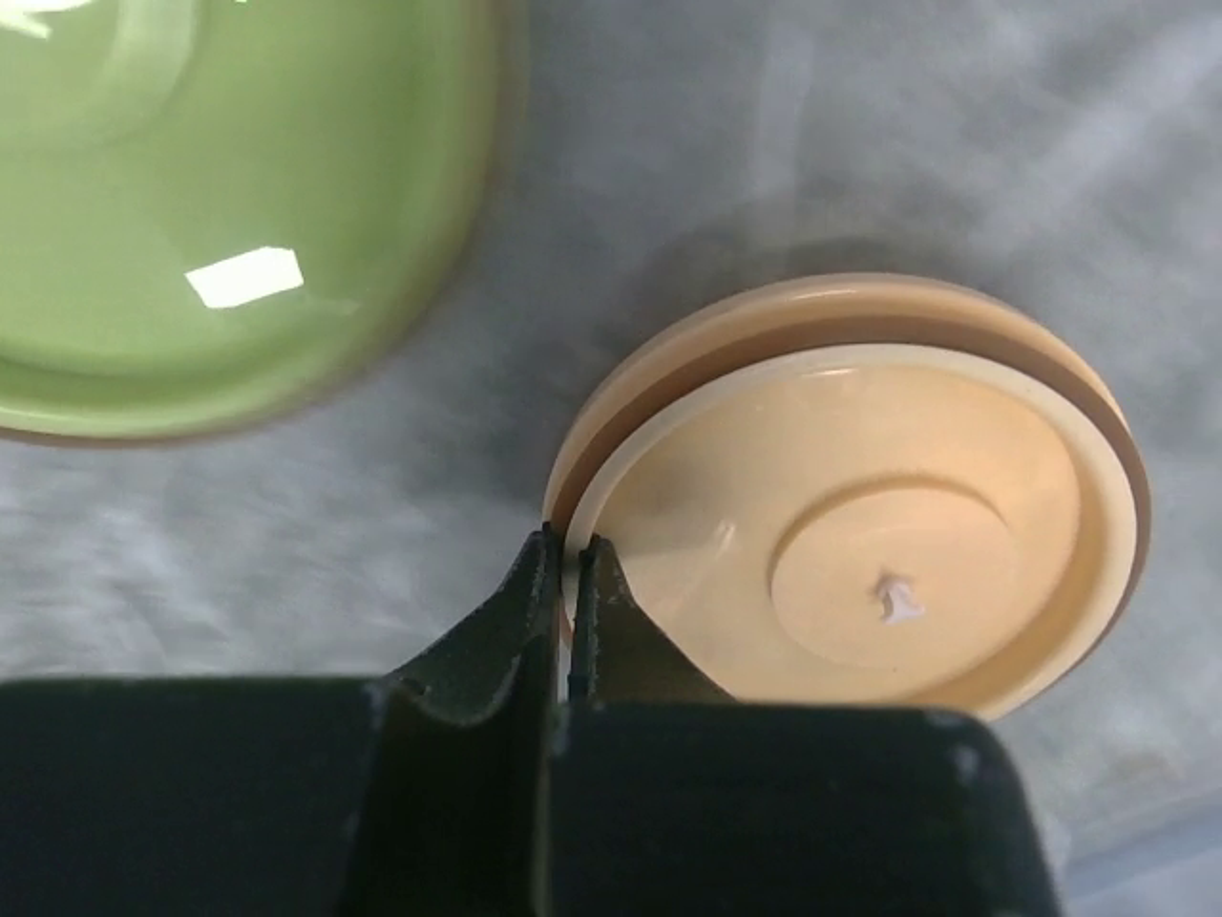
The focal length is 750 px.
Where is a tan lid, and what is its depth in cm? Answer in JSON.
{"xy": [881, 524], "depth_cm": 13.7}
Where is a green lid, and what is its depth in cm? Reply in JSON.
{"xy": [243, 182], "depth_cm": 10.2}
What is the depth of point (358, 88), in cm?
9.8
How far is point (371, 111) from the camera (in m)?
0.100
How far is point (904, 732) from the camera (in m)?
0.032
